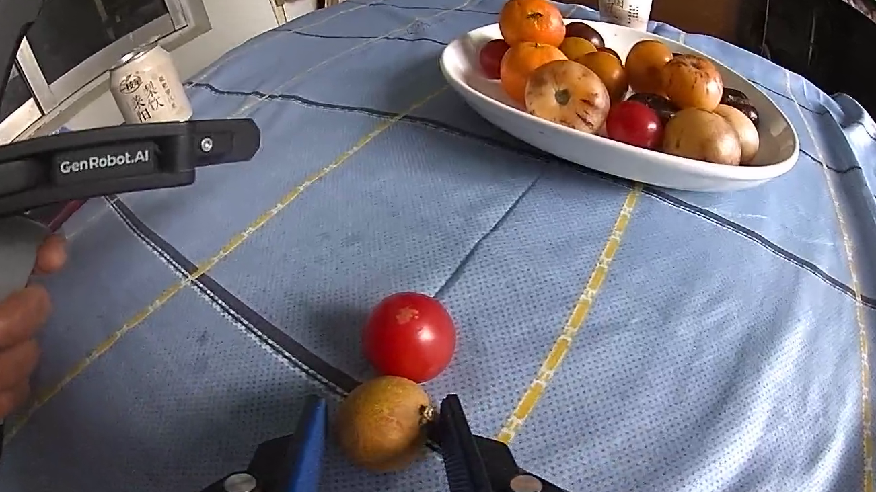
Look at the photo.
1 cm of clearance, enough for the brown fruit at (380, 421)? No.
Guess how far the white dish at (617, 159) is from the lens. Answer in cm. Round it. 16 cm.
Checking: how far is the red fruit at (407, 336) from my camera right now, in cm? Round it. 12 cm.
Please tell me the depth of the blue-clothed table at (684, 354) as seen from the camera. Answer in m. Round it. 0.12 m.
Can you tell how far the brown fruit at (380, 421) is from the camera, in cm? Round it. 11 cm.
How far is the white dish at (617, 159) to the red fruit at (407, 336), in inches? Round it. 5 in.
